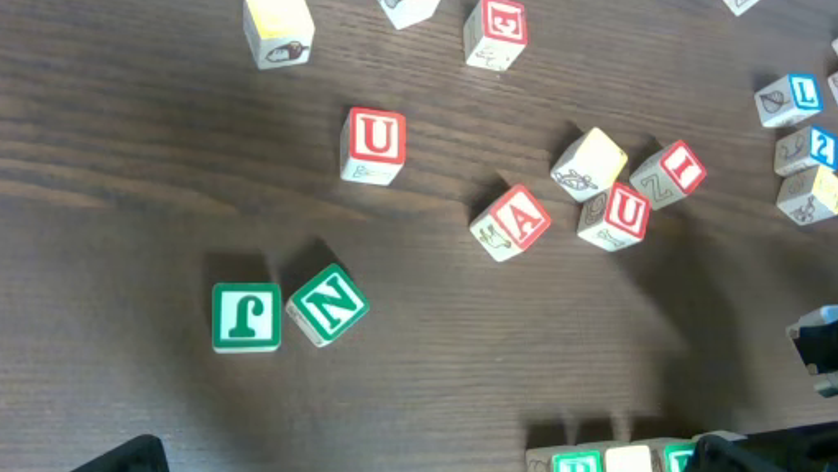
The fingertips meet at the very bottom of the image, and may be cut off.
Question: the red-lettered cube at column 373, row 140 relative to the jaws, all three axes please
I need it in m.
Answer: 0.026 m to the left, 0.013 m up, 0.217 m forward

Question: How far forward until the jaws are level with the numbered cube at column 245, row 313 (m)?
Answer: 0.143 m

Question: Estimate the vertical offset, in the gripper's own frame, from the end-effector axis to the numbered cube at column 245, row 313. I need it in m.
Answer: 0.050 m down

